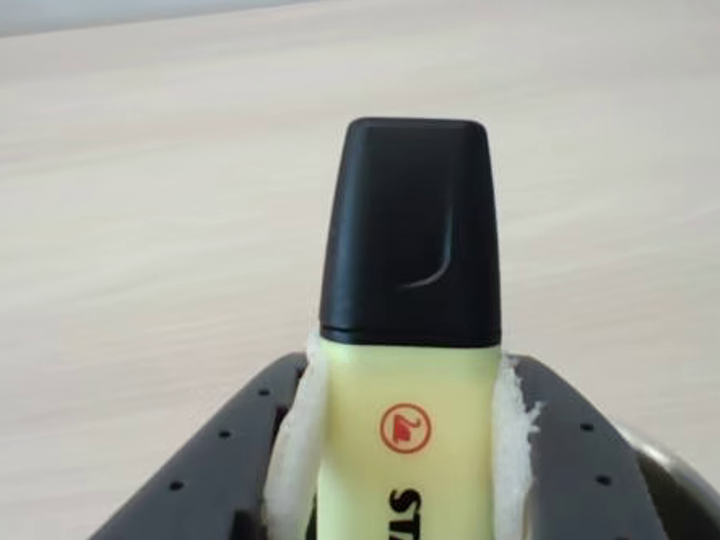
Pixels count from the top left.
From where the picture was taken, pixel (x=444, y=386) is about 104mm away.
Looking through the camera, pixel (x=403, y=381) is about 105mm away.
From pixel (x=403, y=381) to pixel (x=444, y=386) it is 8mm.
